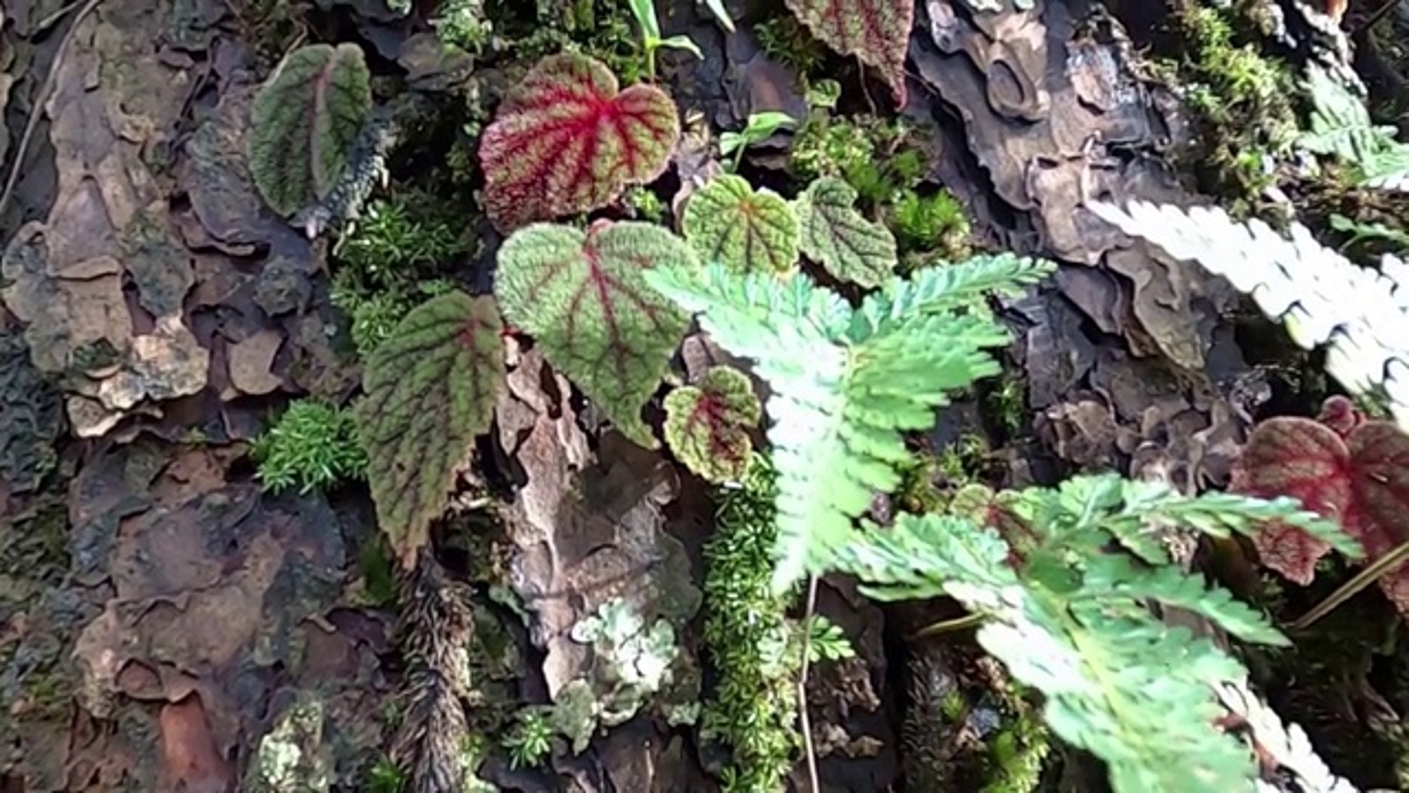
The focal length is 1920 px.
Query: How far off is the heart-shaped leaf located at (x=428, y=410) from whoever took this picture, in inches?
Result: 17.0 inches
Query: depth from camera for the green sprout located at (x=309, y=448)
Answer in inches.
Result: 17.9 inches
Query: Let me know the depth of the surface at (x=322, y=485). Answer in inches.
Result: 17.9 inches
Query: how far the heart-shaped leaf located at (x=428, y=410) from the green sprout located at (x=309, y=448)
Answer in inches.
Result: 1.6 inches
Query: For this image, determine the depth of the surface at (x=606, y=294). Answer in inches.
Result: 17.5 inches
